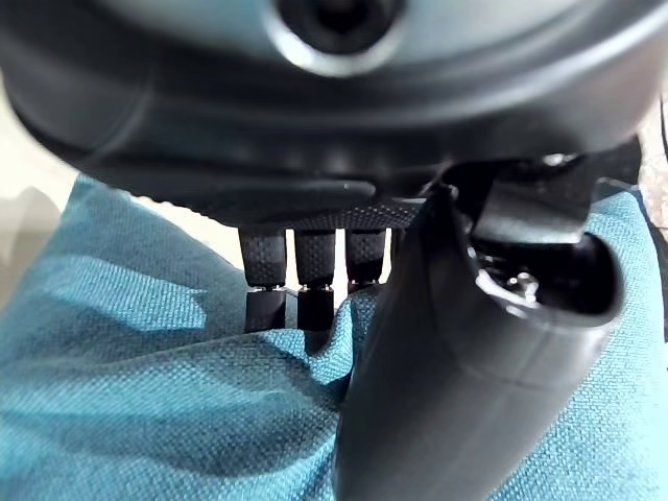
> Checking: how far is the point at (581, 346) from my camera right now, in millimeters?
Somewhere near 60 mm.
> Need depth of the point at (436, 337) from the camera. Give it in millimeters.
About 71 mm from the camera.
> Which is nearer to us in this shot, the point at (332, 249) or the point at (434, 448)?
The point at (434, 448) is closest.
> What depth does the camera see the point at (565, 390) at, in millimeters?
About 68 mm.
> What's the as-the-crow-flies distance from the point at (581, 346) to the point at (434, 448), in millimeters?
About 44 mm.
